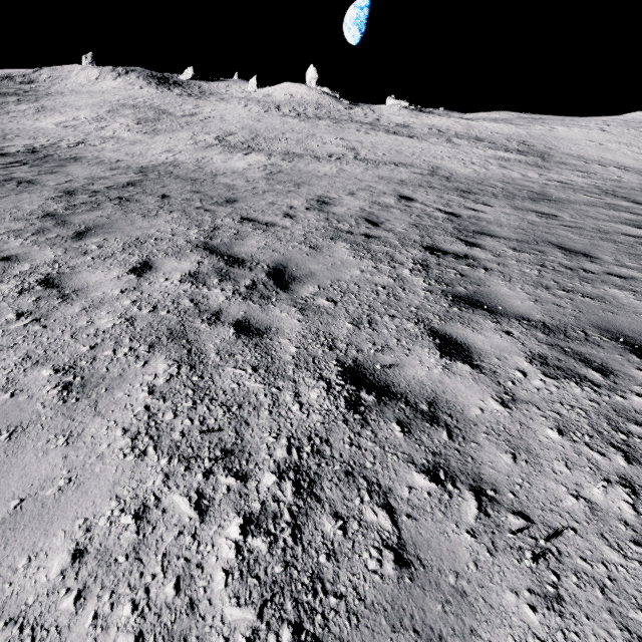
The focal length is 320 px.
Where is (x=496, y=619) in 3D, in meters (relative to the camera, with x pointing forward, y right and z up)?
(1.31, 0.72, -1.22)

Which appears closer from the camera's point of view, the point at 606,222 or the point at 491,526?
the point at 491,526

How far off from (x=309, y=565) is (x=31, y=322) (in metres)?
3.47

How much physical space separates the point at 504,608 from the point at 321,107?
52.6m

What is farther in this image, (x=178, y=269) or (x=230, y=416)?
(x=178, y=269)

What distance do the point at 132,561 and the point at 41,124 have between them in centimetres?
4212

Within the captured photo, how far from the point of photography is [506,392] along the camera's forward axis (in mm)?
2525

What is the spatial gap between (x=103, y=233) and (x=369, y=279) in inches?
196

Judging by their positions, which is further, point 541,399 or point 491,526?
point 541,399

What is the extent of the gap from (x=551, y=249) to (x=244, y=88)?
7630 cm

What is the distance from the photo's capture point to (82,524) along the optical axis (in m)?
1.58

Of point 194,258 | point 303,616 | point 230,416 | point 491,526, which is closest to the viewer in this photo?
point 303,616

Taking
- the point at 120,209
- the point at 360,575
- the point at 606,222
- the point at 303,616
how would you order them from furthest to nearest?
the point at 606,222 → the point at 120,209 → the point at 360,575 → the point at 303,616

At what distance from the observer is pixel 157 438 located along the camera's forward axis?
2023 mm

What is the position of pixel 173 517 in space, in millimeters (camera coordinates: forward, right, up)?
(1618, -746, -989)

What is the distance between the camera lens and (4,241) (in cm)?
527

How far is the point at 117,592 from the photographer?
4.44ft

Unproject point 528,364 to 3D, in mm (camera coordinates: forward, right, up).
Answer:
(2863, 1848, -389)

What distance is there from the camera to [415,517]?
5.44 feet

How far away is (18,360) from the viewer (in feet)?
8.71

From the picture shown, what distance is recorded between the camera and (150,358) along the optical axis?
8.96 feet

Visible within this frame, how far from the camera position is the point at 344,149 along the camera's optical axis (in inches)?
867

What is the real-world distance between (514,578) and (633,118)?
195 feet
